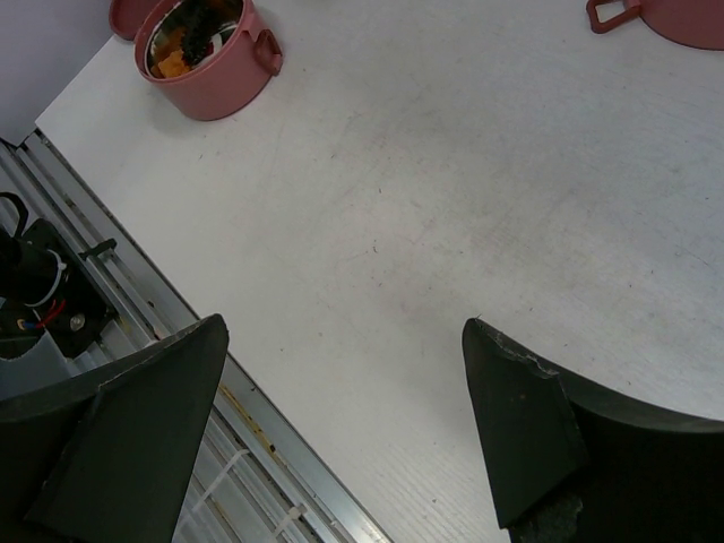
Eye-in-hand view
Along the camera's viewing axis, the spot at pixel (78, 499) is 2.9 in out.
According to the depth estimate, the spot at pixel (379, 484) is 12.8 in from the camera.
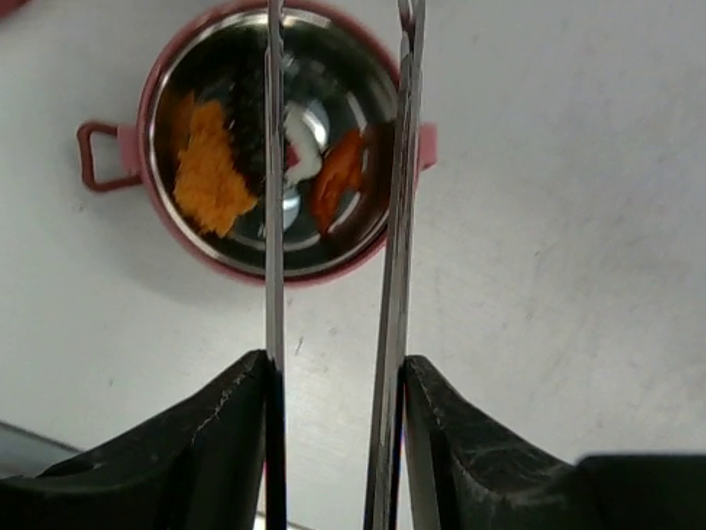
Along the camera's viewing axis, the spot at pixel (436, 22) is 14.4 in out.
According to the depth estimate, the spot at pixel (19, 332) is 13.0 in from the camera.
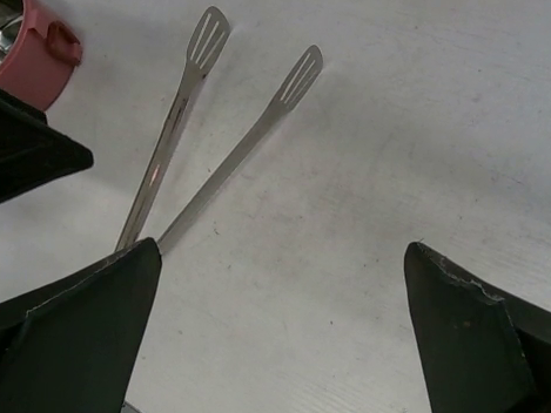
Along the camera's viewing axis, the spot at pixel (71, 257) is 17.1 in out.
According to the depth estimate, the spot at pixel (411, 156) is 14.1 in from the camera.
